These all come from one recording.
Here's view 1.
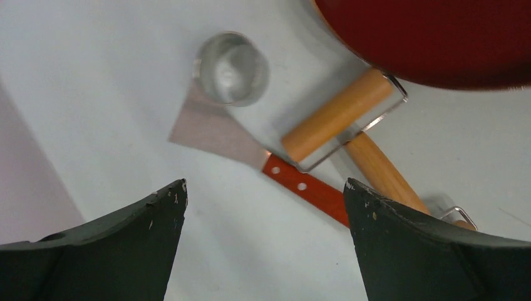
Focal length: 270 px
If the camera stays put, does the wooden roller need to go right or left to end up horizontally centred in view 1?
left
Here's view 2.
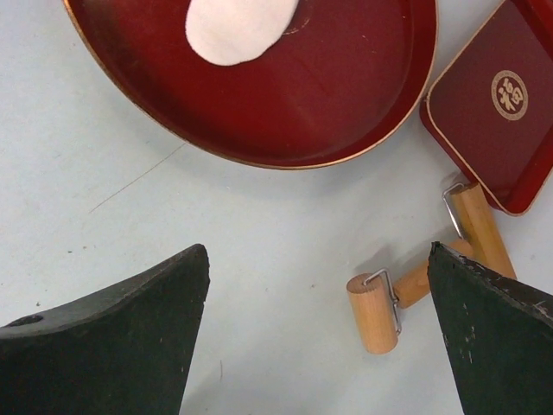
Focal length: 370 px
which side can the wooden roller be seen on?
right
